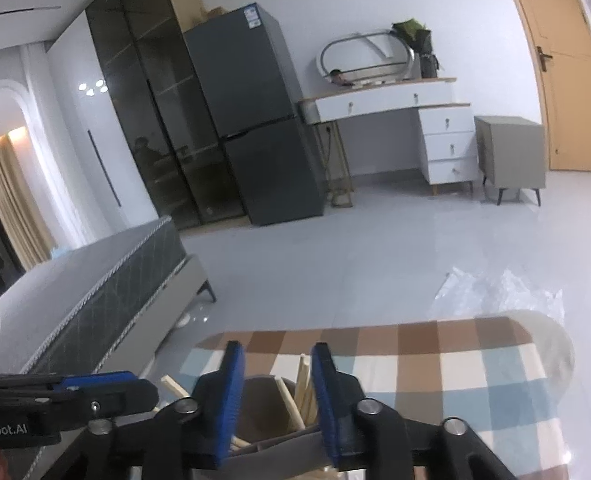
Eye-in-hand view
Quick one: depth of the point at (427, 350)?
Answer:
Measured from the camera, the point at (427, 350) is 0.36 m away.
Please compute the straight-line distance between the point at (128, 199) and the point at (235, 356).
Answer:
Measured in 3D, the distance from the point at (128, 199) to the point at (235, 356) is 2.55 m.
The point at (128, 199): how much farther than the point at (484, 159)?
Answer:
With the point at (484, 159) set to zero depth, the point at (128, 199) sits at 0.75 m.
